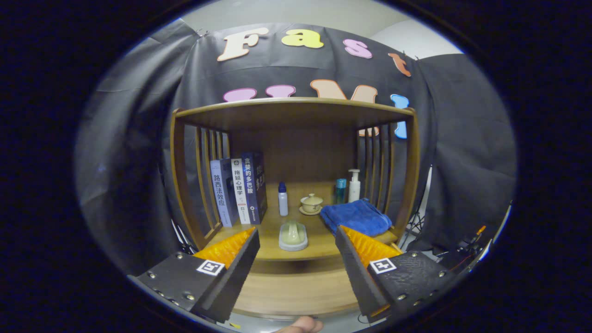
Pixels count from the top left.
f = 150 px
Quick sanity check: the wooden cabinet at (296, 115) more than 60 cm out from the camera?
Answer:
Nope.
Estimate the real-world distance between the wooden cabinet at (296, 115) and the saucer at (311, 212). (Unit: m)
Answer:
0.38
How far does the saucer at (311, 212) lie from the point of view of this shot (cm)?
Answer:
53
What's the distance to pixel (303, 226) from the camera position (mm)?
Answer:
404
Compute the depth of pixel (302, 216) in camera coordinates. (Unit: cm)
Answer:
53
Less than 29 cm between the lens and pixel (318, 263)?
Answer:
Nope.
